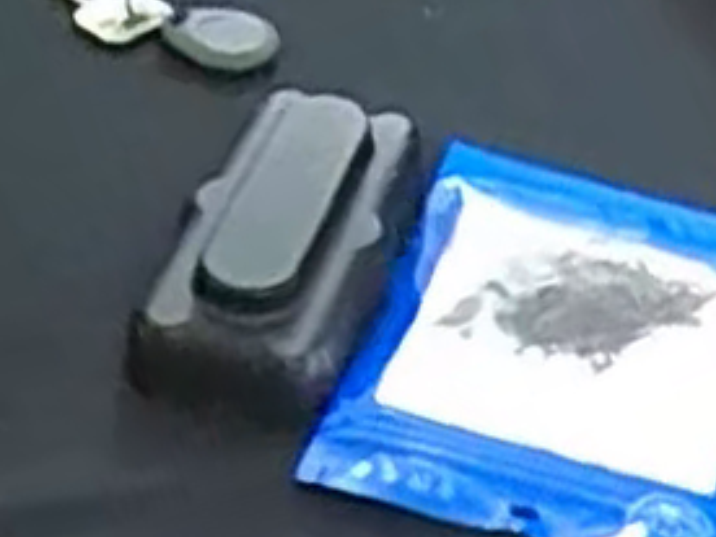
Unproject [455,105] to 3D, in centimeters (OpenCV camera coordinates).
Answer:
(2.9, -4.9, 56.1)

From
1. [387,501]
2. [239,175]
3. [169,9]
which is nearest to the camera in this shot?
[387,501]

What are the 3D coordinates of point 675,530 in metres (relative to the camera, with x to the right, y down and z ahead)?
(0.068, 0.056, 0.399)

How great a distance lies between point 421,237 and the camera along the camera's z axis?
468mm

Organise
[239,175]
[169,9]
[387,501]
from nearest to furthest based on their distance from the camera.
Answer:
[387,501]
[239,175]
[169,9]

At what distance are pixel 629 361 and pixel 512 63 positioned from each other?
14.4cm

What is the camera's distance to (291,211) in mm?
435

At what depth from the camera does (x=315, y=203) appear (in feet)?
1.440

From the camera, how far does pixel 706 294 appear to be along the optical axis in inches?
18.59

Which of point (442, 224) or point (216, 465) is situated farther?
point (442, 224)

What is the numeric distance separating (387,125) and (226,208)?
0.200ft

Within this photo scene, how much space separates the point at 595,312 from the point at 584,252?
0.073ft

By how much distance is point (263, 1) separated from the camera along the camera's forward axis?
1.817 ft

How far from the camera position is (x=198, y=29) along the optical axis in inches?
21.60

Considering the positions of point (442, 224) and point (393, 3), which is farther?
point (393, 3)

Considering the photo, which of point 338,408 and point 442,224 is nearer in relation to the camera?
point 338,408

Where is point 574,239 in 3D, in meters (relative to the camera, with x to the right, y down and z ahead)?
(0.056, -0.007, 0.481)

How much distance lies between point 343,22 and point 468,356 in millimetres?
159

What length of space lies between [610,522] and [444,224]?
0.372ft

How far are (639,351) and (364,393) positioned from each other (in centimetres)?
7.5

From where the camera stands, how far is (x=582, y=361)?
45.2 centimetres

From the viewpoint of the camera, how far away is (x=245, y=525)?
0.400 m

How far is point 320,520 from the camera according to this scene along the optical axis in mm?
400
